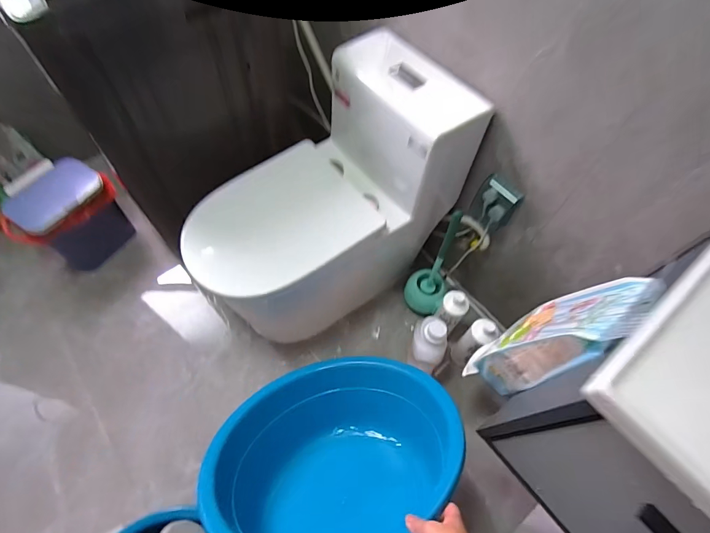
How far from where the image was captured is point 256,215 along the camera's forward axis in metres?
1.048

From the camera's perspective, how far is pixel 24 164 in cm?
128.4

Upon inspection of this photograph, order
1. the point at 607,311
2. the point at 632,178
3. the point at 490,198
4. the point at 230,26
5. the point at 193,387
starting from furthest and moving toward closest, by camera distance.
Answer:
the point at 193,387, the point at 490,198, the point at 230,26, the point at 632,178, the point at 607,311

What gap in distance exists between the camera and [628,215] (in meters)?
0.736

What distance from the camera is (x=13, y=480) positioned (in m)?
1.035

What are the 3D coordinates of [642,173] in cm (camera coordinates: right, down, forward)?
(51.4, -16.7, 67.5)

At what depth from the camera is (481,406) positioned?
45.11 inches

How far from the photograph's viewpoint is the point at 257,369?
117.4 cm

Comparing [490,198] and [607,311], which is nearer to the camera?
[607,311]

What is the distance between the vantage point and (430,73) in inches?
34.08

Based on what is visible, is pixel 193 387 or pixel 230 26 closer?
pixel 230 26

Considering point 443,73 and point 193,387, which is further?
point 193,387

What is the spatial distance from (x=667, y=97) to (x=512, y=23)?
0.983ft

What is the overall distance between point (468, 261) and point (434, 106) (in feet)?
2.057

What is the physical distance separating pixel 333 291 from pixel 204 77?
654 millimetres

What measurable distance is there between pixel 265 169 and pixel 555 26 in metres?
0.712

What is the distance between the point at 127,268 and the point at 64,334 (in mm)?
283

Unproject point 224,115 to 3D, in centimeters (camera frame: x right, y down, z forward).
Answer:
(-33.2, -38.5, 95.9)

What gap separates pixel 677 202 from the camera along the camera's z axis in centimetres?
65.1

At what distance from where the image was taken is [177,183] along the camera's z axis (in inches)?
40.49

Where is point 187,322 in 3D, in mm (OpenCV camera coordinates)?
(-542, 182, 1222)

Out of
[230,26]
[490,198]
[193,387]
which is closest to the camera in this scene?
[230,26]

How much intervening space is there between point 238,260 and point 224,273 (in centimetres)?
5.3
